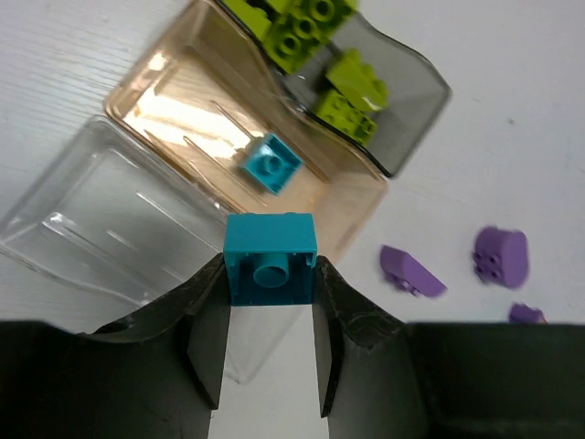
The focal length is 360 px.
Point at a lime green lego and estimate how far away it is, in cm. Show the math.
Position in the image: (352, 77)
Endpoints: (338, 60), (384, 108)
Size in pixels = √((384 - 338)² + (108 - 60)²) = 66 px
True size ≈ 4.9 cm
Depth = focal length × true size / size in pixels = 360 × 4.9 / 66 = 26.7 cm
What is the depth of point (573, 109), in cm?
40.8
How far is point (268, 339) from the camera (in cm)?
29.8
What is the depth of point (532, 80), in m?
0.375
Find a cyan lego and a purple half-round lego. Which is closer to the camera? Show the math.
Cyan lego: at (269, 247), depth ≈ 12.3 cm
Purple half-round lego: at (500, 251), depth ≈ 34.9 cm
Comparison: 12.3 < 34.9
Closer to the camera: cyan lego
